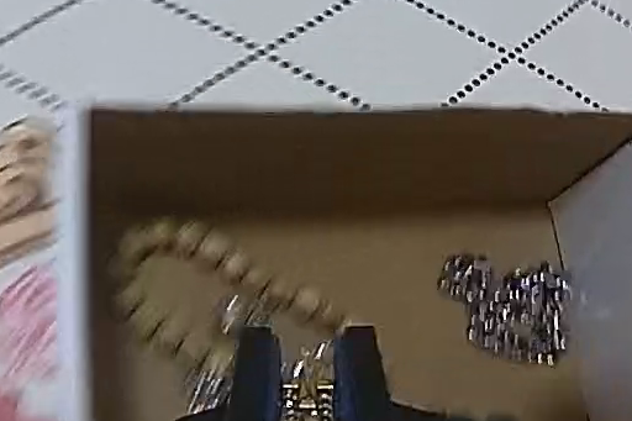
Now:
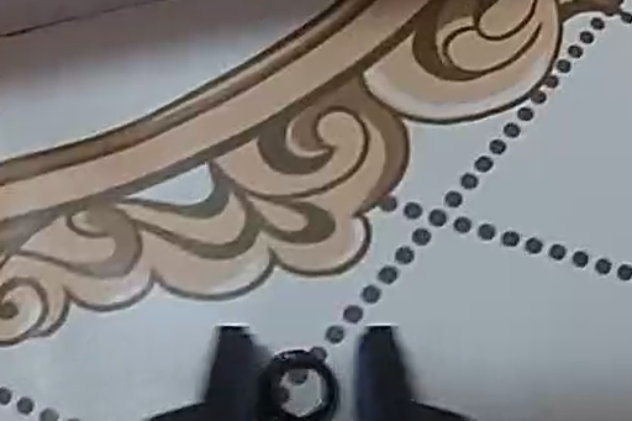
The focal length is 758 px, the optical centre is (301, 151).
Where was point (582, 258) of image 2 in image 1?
out of view
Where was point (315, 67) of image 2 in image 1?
out of view
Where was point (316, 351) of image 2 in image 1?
out of view
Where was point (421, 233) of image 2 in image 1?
out of view
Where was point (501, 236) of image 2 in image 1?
out of view
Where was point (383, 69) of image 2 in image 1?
out of view
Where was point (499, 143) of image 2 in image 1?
out of view
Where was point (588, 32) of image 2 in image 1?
out of view
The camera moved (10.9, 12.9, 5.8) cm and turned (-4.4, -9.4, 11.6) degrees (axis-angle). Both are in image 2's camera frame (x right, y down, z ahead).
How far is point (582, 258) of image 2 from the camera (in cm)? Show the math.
Match in image 1: out of view, so can't triangulate
Estimated depth ≈ 13.5 cm
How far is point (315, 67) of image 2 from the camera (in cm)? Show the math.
Match in image 1: out of view, so can't triangulate
Estimated depth ≈ 14.9 cm
